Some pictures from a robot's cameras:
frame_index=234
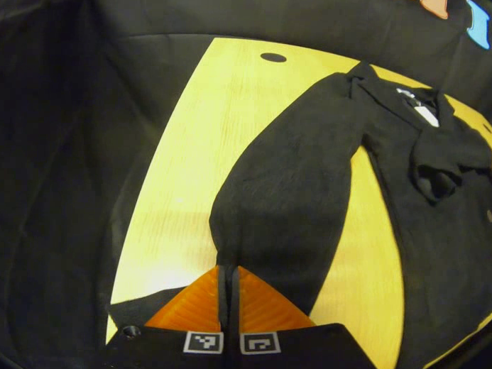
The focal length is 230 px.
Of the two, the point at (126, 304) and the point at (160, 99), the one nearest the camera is the point at (126, 304).
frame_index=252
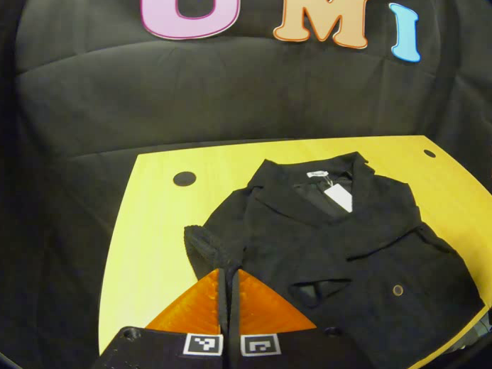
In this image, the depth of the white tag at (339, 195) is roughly 43.6 centimeters.
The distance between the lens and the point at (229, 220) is 38.7 centimeters.
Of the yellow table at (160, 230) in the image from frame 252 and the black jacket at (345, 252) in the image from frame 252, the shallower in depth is the black jacket.
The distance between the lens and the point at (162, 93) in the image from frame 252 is 56.8 centimeters.
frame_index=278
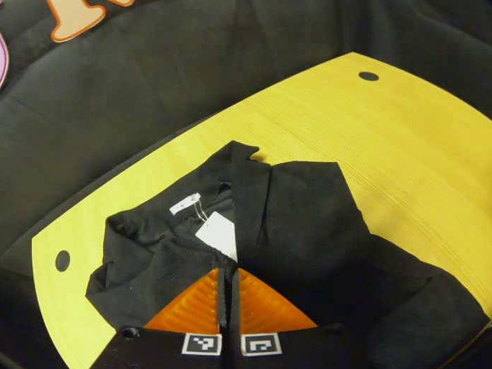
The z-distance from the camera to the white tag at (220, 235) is 29.0 centimeters.
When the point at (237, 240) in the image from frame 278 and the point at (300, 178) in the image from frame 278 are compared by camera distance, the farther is the point at (300, 178) in the image from frame 278.
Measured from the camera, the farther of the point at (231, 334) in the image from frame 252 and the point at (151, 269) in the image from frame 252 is the point at (151, 269) in the image from frame 252.
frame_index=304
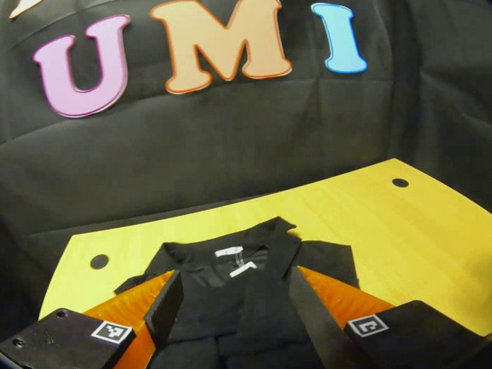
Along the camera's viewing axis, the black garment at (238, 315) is 26.0 centimeters out.
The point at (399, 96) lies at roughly 65.3 centimeters from the camera.
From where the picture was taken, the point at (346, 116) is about 64.5 centimeters away.
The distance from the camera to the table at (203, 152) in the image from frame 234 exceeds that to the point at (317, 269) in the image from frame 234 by 6.5 centimeters.
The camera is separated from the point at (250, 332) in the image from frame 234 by 7.5 centimeters.
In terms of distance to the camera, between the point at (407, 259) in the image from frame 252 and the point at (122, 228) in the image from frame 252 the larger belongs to the point at (122, 228) in the image from frame 252.
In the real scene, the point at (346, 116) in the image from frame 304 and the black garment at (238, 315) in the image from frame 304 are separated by 67.8 centimeters, point to point.
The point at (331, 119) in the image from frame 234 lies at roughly 26.1 centimeters from the camera.
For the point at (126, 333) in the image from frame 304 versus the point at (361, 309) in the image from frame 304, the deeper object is the point at (361, 309) in the image from frame 304.
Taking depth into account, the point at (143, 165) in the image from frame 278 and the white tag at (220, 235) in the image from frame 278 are 24.8 centimeters apart.
